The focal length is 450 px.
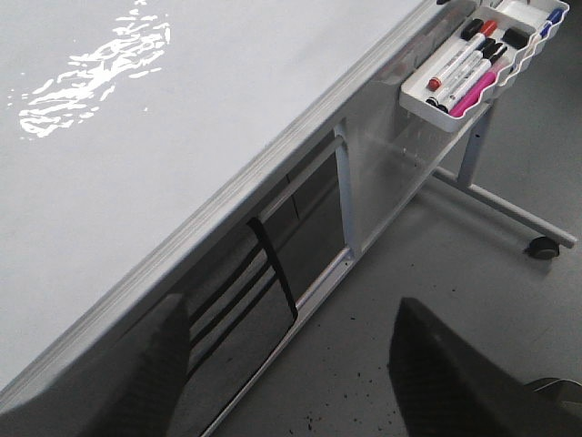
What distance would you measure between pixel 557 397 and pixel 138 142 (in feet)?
2.923

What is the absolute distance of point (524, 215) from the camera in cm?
110.3

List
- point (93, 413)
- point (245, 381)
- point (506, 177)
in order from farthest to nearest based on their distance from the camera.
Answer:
point (506, 177)
point (245, 381)
point (93, 413)

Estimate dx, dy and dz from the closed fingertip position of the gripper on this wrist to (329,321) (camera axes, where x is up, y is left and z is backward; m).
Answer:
(-0.267, -0.094, -0.992)

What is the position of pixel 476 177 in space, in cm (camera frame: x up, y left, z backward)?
(6.5, -52.0, -127.3)

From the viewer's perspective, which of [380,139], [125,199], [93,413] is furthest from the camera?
[380,139]

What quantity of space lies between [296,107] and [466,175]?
88.6cm

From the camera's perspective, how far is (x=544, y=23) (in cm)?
56.8

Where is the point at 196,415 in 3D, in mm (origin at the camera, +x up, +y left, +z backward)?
(-266, 117, -559)

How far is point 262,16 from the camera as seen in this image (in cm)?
32.9

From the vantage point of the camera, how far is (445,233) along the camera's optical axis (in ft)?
3.925

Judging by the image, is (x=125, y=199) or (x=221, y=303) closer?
(x=125, y=199)

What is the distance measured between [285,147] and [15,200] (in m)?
0.181

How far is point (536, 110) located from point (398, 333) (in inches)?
57.98

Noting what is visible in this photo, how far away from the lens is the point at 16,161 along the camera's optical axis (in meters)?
0.261

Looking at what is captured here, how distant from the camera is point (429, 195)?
1264 mm

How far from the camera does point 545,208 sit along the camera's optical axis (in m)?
1.194

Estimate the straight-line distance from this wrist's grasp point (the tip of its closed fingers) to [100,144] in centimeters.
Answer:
21.6

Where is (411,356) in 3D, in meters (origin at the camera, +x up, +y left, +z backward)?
(-0.034, -0.026, -0.100)

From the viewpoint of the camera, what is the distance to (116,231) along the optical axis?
294mm

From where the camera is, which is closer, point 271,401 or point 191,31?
point 191,31

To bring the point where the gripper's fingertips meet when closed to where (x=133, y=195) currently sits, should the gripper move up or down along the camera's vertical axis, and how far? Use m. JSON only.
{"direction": "up", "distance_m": 0.036}

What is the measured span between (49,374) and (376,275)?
0.958 meters

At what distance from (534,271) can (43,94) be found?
1149 millimetres

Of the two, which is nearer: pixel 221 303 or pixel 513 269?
pixel 221 303

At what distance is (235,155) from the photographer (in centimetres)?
33.1

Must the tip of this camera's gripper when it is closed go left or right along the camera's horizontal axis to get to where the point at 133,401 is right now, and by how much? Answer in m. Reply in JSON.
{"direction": "left", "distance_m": 0.026}
